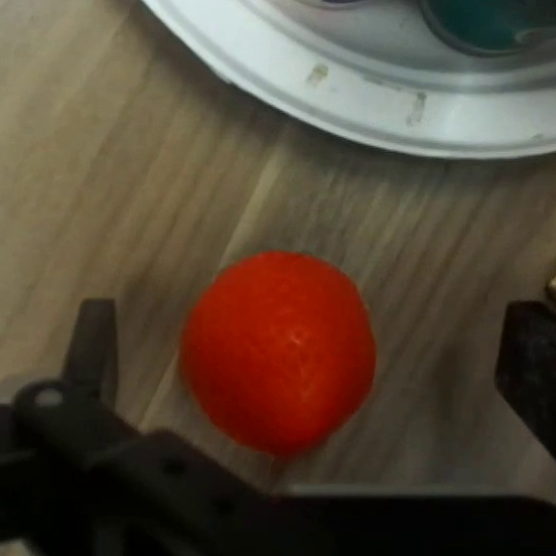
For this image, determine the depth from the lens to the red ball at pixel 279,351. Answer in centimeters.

14.6 centimeters

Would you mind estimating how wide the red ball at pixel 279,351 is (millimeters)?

40 millimeters

